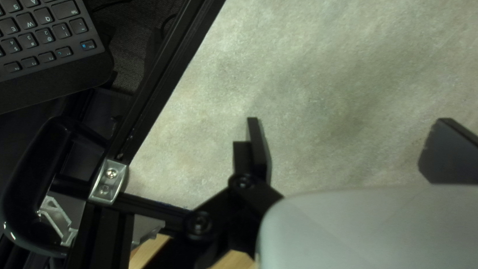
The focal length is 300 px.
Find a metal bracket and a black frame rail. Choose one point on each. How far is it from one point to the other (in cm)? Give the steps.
Metal bracket: pixel (108, 181), depth ≈ 23.9 cm
Black frame rail: pixel (173, 70), depth ≈ 20.5 cm
Difference across the image ≈ 10.2 cm
Depth difference = 23.9 - 20.5 = 3.4 cm
Straight-line distance = sqrt(difference across the image^2 + depth difference^2) = sqrt(10.2^2 + 3.4^2) = 10.8 cm
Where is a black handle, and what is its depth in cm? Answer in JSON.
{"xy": [29, 175], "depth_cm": 26.9}
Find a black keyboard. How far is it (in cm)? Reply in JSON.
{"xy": [18, 31], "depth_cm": 31.6}
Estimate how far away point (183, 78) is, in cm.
21.0
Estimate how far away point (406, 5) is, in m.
0.211
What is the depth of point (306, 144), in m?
0.267
